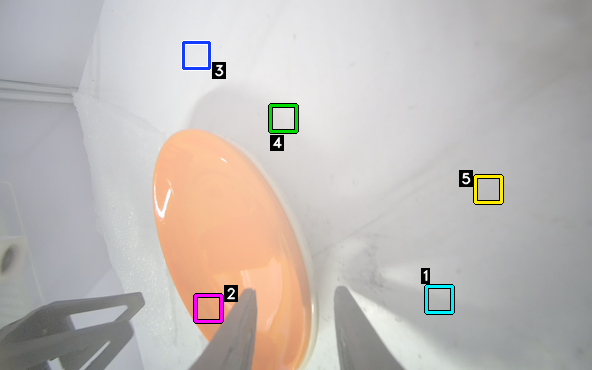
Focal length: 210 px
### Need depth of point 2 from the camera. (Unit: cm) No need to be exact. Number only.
16

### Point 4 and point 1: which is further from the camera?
point 4

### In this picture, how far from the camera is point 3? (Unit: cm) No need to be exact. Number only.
15

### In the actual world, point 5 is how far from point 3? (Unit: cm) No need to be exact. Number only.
18

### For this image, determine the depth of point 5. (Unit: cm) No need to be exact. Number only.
6

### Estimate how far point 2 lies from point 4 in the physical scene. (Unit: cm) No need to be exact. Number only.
15

